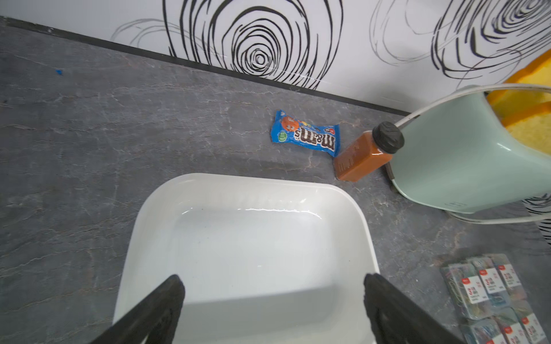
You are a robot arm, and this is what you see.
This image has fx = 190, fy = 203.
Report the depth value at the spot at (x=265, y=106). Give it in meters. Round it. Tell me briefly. The depth of the spot at (x=265, y=106) is 0.35 meters.
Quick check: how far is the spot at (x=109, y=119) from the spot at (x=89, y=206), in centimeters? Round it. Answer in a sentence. The 3D distance between the spot at (x=109, y=119) and the spot at (x=89, y=206) comes to 11 centimeters.
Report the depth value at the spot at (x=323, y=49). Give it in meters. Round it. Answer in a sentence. The spot at (x=323, y=49) has a depth from the camera of 0.38 meters.
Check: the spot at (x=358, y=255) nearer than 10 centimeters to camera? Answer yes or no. no
